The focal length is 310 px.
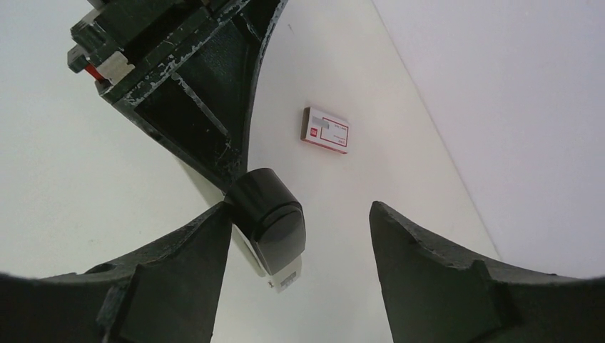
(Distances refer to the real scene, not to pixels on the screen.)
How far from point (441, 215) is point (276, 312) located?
1.138 feet

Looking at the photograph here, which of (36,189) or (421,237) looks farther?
(36,189)

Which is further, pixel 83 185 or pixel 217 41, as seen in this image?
pixel 83 185

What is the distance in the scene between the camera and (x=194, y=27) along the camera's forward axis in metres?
0.110

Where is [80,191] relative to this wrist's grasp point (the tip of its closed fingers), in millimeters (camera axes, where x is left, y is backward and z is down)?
(165, -76, -2)

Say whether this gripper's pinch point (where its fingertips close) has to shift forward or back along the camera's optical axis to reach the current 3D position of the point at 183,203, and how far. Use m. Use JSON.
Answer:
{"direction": "forward", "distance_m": 0.121}

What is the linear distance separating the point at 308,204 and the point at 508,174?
381 millimetres

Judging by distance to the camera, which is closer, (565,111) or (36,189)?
(36,189)

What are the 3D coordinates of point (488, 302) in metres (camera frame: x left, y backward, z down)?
(-0.033, -0.054, 0.023)

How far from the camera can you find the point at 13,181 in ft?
0.670

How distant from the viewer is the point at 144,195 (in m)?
0.252

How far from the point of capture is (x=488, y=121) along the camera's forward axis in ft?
1.575

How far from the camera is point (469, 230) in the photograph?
0.587m

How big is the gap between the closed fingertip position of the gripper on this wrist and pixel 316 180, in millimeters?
218

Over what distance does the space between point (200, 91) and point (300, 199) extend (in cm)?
23.1

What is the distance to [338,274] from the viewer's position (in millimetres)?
375

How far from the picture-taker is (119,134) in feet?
0.802

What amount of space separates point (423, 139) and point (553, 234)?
0.982 ft

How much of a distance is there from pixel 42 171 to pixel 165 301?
207 millimetres

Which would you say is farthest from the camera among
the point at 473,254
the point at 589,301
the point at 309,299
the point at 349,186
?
the point at 349,186

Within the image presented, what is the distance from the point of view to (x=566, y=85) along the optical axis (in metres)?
0.388

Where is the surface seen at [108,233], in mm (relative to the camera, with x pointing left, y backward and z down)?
(152, -234, 47)

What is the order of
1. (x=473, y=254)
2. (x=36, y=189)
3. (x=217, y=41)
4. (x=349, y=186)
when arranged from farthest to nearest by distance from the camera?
1. (x=349, y=186)
2. (x=36, y=189)
3. (x=217, y=41)
4. (x=473, y=254)

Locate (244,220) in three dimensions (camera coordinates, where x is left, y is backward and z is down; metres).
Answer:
(0.026, -0.130, 0.021)

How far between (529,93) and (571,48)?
0.229ft

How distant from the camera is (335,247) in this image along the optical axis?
375 millimetres

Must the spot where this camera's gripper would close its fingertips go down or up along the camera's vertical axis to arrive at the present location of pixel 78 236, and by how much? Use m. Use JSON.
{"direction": "down", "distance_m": 0.031}
